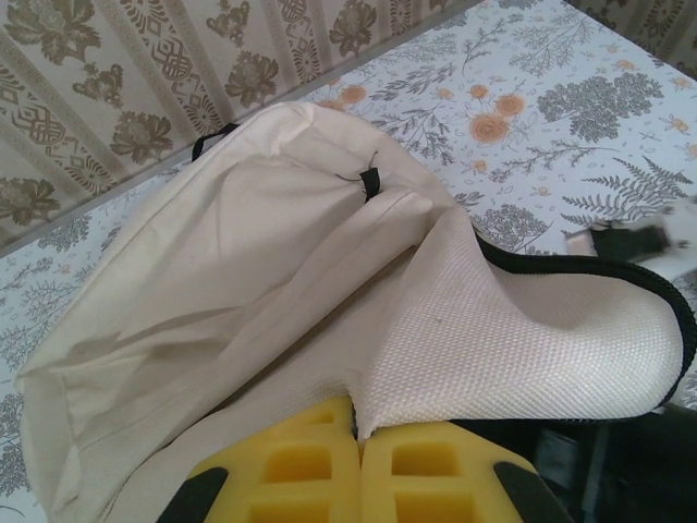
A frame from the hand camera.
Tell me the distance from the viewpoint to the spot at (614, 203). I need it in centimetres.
around 39.4 centimetres

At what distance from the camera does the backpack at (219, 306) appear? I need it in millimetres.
around 348 millimetres

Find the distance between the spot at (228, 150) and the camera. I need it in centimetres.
around 36.9 centimetres

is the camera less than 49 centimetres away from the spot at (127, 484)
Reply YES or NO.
YES

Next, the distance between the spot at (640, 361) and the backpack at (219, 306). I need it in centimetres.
around 31.0 centimetres

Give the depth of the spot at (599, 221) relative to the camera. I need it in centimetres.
around 38.8 centimetres

